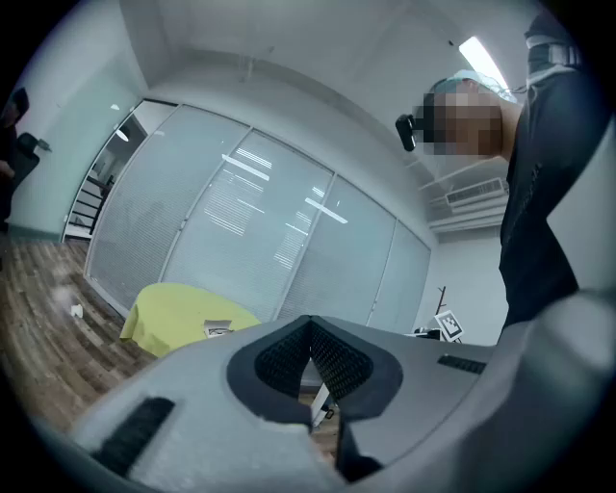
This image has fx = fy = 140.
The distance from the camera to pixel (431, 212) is 213.9cm.
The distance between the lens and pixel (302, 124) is 143.6cm.
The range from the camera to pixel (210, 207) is 109.0cm.
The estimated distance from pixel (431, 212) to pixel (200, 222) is 334.7cm.
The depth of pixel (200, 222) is 105.6cm.
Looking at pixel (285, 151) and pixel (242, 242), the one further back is pixel (285, 151).
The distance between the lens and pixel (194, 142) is 103.7cm.
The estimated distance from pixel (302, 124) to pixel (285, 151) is 49.5cm.
